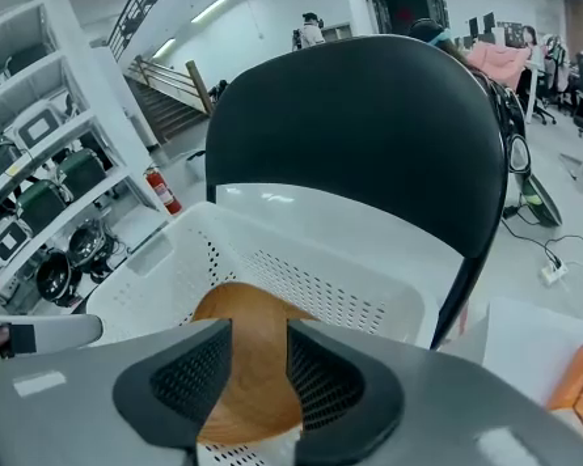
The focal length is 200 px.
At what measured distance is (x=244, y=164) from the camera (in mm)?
305

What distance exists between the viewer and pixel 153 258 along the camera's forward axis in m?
0.268

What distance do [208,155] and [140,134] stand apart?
143.80 inches

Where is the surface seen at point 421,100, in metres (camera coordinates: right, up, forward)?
(0.120, 0.115, 0.144)

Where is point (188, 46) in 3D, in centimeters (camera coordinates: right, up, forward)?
(-246.9, 482.4, 341.3)

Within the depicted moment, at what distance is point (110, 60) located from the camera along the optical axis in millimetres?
1622

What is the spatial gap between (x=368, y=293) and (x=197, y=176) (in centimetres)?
211.5

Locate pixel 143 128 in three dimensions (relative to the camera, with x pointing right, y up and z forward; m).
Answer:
(-2.493, 1.802, 2.557)

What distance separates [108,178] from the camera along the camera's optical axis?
0.879 meters

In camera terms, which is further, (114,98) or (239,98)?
(114,98)

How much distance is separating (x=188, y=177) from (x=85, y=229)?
1.139m

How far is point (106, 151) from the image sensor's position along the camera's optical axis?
1.098 metres

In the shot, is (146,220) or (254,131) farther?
(146,220)

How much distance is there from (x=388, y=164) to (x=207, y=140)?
30.7 cm

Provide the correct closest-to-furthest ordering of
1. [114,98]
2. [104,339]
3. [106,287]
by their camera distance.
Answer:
[104,339] < [106,287] < [114,98]

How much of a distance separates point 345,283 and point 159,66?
19.876 ft

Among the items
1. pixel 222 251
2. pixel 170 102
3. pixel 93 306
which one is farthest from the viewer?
pixel 170 102

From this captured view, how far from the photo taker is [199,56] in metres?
3.569

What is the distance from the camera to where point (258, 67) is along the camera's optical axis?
0.227 metres

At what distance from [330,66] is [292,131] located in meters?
0.090

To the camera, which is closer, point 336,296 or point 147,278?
point 336,296

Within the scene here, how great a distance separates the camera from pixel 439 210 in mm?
165

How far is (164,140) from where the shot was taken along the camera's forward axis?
2.955 m
